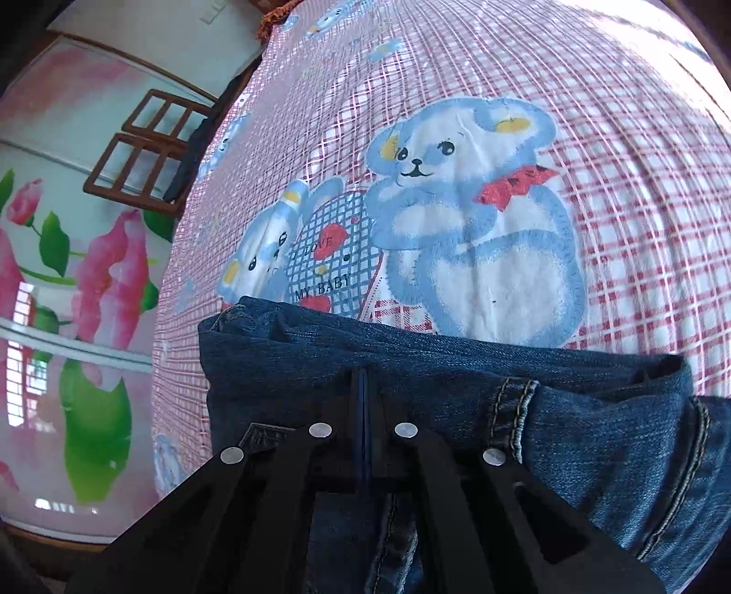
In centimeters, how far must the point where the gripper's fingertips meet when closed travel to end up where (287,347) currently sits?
4.1

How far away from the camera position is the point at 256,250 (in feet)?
0.744

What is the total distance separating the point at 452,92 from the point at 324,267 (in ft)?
0.483

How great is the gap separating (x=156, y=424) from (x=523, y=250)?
515 millimetres

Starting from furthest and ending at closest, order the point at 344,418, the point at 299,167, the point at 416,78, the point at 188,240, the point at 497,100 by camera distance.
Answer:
1. the point at 188,240
2. the point at 299,167
3. the point at 416,78
4. the point at 497,100
5. the point at 344,418

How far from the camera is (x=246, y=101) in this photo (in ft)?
1.512

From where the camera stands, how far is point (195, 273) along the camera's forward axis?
321mm

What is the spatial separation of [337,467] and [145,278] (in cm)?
140.3

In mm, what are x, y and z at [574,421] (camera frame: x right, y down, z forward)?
(67, 37, 66)

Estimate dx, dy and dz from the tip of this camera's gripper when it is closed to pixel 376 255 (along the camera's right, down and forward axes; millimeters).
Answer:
(5, -63, 18)

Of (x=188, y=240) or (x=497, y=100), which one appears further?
(x=188, y=240)

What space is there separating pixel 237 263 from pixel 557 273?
0.818 feet

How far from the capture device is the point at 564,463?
62 mm

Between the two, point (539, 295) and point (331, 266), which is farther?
point (331, 266)

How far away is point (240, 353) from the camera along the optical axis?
0.136m

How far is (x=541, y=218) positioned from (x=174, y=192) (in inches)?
44.95

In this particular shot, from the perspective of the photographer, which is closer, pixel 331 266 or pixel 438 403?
pixel 438 403

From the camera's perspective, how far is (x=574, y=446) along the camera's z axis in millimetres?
63

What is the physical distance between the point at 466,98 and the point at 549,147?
0.068 m

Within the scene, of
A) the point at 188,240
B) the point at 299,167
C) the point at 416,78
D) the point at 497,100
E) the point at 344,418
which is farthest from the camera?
the point at 188,240

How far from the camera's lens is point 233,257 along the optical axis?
0.255m

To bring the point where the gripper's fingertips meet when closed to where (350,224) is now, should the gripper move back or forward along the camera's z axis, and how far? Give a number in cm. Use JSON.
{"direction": "forward", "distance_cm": 3.5}

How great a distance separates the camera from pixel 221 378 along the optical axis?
0.140 m

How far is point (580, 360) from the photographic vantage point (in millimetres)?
76

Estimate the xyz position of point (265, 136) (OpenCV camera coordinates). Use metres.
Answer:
(-0.129, -0.219, 0.302)

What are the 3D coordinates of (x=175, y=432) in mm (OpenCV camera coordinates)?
(-247, 165, 281)

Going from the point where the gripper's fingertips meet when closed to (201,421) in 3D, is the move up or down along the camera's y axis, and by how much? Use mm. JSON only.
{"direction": "down", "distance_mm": 81}
